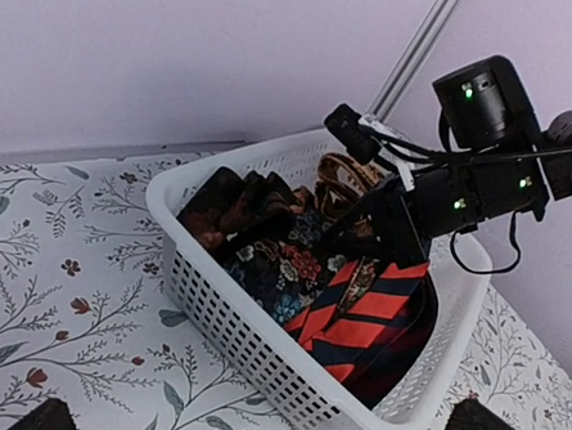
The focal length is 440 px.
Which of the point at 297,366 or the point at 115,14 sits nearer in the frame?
the point at 297,366

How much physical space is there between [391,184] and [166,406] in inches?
9.92

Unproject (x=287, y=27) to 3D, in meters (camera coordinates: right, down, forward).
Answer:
(0.004, -0.247, 0.545)

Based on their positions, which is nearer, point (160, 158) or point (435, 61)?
point (160, 158)

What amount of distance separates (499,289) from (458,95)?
0.553m

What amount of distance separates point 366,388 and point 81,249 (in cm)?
27.1

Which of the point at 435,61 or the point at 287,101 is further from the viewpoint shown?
the point at 435,61

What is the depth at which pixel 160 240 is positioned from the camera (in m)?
0.416

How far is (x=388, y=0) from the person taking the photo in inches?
24.82

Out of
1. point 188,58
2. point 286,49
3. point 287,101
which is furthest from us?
point 287,101

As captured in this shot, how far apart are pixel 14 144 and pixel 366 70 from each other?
57.6 centimetres

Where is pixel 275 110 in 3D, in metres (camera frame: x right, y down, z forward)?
(-0.015, -0.161, 0.659)

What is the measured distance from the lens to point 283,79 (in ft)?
2.036

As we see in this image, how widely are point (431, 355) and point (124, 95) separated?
0.417m

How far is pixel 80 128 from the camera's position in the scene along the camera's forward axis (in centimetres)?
45.6

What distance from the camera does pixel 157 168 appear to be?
494mm

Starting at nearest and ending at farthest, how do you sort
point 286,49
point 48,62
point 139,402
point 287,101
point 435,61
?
1. point 139,402
2. point 48,62
3. point 286,49
4. point 287,101
5. point 435,61

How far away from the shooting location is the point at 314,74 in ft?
2.145

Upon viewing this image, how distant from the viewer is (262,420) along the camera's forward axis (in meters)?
0.325

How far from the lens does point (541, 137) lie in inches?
11.77

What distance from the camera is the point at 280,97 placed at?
64.5 centimetres

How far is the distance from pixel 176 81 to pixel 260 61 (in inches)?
4.92

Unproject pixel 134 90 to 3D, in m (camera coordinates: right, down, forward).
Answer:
(-0.174, -0.143, 0.470)
